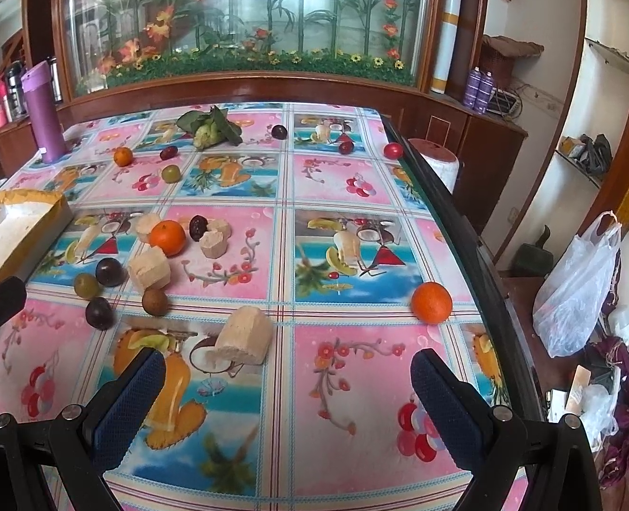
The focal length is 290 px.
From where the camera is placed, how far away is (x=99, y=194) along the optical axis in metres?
0.318

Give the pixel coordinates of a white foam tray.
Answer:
(3, 232)

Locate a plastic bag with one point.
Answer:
(579, 290)

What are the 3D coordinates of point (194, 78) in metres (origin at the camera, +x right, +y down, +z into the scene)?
(-0.506, -0.790, 1.040)

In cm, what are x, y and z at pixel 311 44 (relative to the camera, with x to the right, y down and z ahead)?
(1.2, -95.8, 108.1)

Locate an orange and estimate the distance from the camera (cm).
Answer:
(167, 237), 23.9 cm

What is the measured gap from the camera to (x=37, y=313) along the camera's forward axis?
7.05 inches

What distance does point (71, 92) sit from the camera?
941 millimetres

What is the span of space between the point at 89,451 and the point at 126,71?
1.565 metres

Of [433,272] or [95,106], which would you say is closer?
[433,272]

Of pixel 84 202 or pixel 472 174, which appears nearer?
pixel 84 202

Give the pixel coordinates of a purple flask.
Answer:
(43,111)

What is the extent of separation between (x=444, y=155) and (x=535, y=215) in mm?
485

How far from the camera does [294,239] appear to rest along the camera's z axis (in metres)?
0.289

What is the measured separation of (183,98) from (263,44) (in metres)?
0.439

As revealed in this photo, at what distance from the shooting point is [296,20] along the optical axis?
3.284ft

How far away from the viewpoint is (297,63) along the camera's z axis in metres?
1.107

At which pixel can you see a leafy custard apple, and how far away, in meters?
[207,130], 0.408 meters

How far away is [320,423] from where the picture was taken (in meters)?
0.165

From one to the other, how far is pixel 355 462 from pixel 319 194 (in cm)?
28.9

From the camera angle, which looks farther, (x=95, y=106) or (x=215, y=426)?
(x=95, y=106)

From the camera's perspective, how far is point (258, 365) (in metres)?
0.191

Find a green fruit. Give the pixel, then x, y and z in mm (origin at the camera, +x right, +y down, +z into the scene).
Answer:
(87, 286), at (-191, 25, 193)
